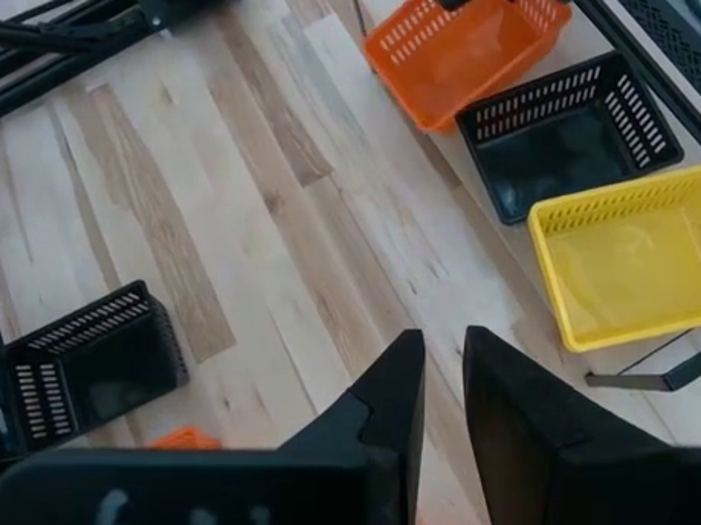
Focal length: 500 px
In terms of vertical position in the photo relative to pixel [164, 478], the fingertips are further up.
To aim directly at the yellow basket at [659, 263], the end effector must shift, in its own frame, down.
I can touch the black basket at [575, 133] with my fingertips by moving 0.156 metres right, 0.007 metres up and 0.385 metres forward.
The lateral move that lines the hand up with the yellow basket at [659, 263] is 0.205 metres right.
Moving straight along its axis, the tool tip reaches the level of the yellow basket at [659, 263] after 0.286 metres.
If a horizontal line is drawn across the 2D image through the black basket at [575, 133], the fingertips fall below it.
